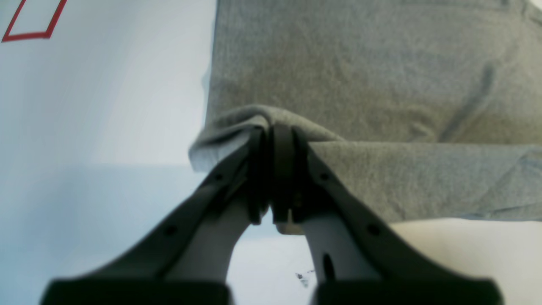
Find the depth of the spot at 192,90. [millimeters]
about 264mm
Which is further off, the spot at 412,131 or the spot at 459,256?
the spot at 412,131
What's the distance to the spot at 163,136 from the camera position, in millimeters?
about 247mm
Estimate the camera's range to the spot at 194,209. [millimeters]
about 70mm
How do the spot at 276,270 and the spot at 197,57 compare, which is closer to the camera?
the spot at 276,270
Report the point-to-point distance between the spot at 192,90 and the spot at 197,57. [millimeters]
about 44mm
